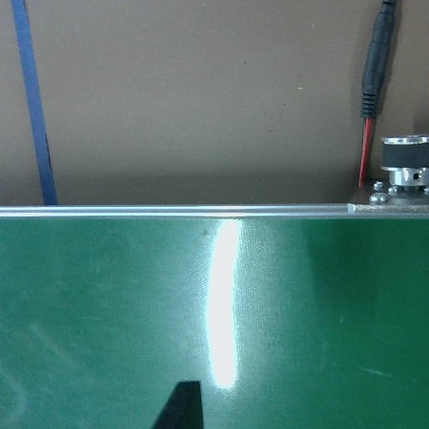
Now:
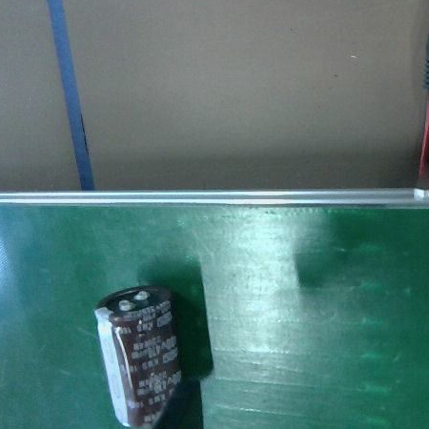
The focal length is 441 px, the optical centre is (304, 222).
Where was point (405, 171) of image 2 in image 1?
[346, 188]
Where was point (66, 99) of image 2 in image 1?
[31, 119]
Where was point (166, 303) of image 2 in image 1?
moved
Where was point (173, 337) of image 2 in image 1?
moved
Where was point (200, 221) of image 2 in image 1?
[162, 233]
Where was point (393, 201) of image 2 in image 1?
[331, 214]
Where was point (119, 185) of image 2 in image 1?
[82, 201]
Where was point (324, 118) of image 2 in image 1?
[275, 141]
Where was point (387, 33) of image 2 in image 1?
[329, 69]
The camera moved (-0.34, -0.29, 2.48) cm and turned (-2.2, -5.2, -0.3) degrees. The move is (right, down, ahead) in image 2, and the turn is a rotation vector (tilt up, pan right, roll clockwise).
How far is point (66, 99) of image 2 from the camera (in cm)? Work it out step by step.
Match in image 1: (31, 119)
Lens distortion: small
Without the rotation = (31, 119) rotated by (2.2, 5.2, 0.3) degrees = (82, 105)
Disparity in x = 82 - 66 = 16 px
Pixels from centre = 82 - 304 = -222 px
Depth = (focal length · move right - pixels from centre · move ahead) / disparity = (441 · (-0.34) - (-222) · 2.48) / 16 = (-149.94 - (-550.56)) / 16 = 400.62 / 16 = 25.0 cm
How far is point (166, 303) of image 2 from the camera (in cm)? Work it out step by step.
Match in image 1: it moved, so can't triangulate
Depth ≈ 18.1 cm
